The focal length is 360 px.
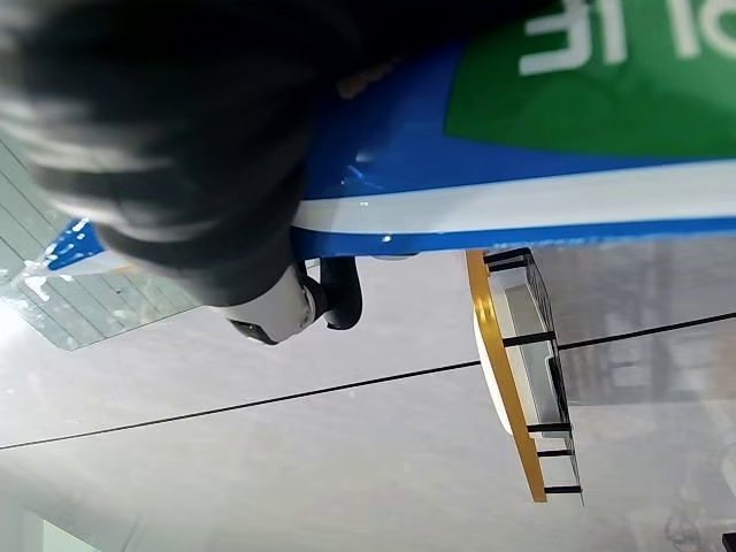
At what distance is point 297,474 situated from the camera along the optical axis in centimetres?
67.6

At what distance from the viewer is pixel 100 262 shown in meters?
0.101

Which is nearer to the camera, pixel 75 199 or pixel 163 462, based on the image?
pixel 75 199

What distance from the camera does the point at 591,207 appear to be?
69mm

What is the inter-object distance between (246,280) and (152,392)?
62.9cm

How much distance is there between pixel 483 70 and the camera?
0.234 ft

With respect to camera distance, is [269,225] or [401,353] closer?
[269,225]

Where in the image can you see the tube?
(552, 148)

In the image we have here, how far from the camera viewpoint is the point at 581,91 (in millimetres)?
65

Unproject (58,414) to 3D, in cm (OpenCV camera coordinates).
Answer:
(-58.0, 24.3, 71.8)

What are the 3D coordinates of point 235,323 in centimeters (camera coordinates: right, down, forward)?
(-3.4, 0.9, 10.6)

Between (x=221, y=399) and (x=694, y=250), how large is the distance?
61.6cm

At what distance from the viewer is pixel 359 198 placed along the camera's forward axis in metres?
0.087

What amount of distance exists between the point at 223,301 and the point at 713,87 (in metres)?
0.104

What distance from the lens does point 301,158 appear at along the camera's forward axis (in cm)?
8.1

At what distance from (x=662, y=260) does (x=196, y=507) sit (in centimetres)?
97.9

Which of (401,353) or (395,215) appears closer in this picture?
(395,215)

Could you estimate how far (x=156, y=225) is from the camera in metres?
0.068
